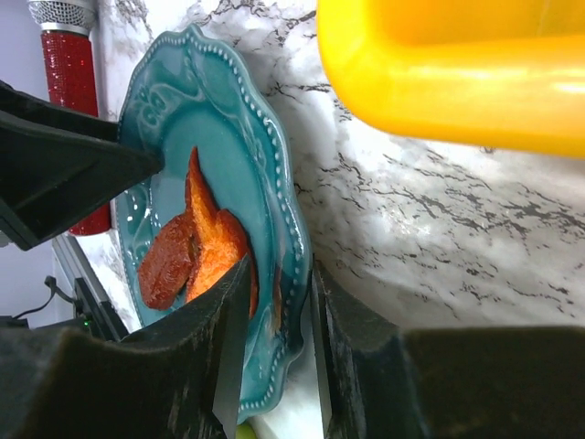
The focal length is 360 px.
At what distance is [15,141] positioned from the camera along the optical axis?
17.7 centimetres

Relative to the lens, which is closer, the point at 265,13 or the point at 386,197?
the point at 386,197

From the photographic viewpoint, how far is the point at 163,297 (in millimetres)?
218

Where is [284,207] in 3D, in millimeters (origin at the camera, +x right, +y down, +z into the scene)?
(-4, -5, 135)

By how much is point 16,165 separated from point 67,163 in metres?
0.022

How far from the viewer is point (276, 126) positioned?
5.18 inches

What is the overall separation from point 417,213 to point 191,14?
17.9 cm

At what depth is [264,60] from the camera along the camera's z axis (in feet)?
0.536

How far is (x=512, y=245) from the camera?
97mm

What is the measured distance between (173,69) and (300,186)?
9.5 cm

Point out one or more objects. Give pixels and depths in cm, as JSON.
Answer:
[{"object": "food", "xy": [206, 248], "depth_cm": 18.1}, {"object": "plate", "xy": [248, 165], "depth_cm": 16.7}, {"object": "tray", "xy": [457, 74], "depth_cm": 4.2}, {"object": "table", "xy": [439, 238], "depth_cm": 11.2}]

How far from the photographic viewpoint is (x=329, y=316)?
0.090m

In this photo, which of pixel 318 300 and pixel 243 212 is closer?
pixel 318 300

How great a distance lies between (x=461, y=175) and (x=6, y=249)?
0.739 metres

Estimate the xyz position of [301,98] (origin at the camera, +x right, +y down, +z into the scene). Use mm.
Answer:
(3, -51, 149)

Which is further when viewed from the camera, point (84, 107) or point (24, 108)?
point (84, 107)

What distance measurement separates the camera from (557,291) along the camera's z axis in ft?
0.296

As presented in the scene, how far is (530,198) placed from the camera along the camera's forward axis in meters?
0.092
